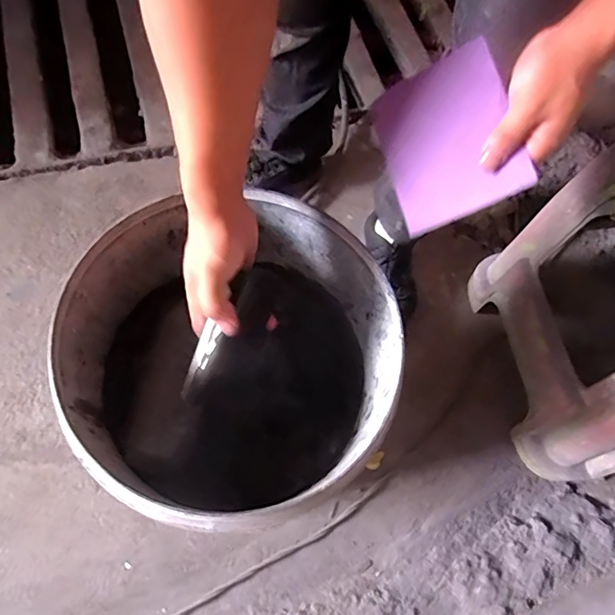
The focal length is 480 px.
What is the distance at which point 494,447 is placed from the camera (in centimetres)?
76.6

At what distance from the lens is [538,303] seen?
2.236 ft

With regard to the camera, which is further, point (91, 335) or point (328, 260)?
point (328, 260)

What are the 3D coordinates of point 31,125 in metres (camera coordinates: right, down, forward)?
(-0.579, -0.381, 1.011)

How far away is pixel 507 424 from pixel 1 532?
75.9cm

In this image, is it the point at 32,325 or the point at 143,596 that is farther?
the point at 32,325

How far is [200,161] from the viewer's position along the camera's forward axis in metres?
0.374

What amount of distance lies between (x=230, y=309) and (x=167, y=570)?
1.466 feet

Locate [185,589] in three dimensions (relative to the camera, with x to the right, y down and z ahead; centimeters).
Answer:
(-16.2, 37.5, 64.2)

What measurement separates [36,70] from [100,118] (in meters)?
0.215

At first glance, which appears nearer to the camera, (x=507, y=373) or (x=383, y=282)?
(x=383, y=282)

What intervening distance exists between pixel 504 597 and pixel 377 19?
48.15 inches

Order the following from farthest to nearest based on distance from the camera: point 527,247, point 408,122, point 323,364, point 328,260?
point 527,247 > point 323,364 > point 328,260 > point 408,122

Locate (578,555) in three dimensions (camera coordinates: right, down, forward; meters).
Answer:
(0.386, 0.353, 0.686)

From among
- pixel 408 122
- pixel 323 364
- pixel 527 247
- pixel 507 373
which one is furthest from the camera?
pixel 507 373

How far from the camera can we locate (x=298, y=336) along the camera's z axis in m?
0.595

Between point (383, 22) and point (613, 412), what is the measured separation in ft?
3.421

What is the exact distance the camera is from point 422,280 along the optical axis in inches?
34.98

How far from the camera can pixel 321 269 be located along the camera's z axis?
21.33 inches

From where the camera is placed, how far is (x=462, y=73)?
0.414m

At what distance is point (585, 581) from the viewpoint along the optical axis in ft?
2.181

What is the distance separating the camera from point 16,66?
1073 mm

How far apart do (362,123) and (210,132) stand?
77.1cm
